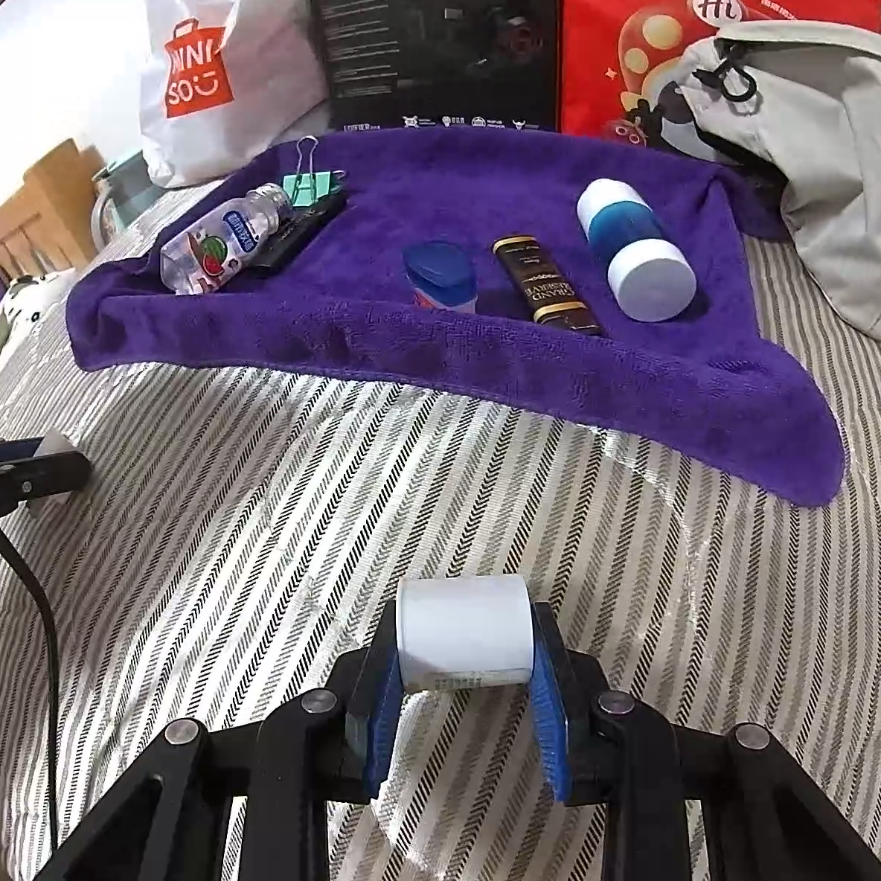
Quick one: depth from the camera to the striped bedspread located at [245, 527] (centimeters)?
The striped bedspread located at [245, 527] sits about 15.2 cm away.
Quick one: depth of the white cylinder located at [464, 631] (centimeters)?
The white cylinder located at [464, 631] sits about 10.2 cm away.
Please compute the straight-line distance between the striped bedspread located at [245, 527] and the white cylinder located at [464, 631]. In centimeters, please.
About 9.6 cm apart.
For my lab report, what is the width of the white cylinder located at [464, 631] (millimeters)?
Around 31 mm across.
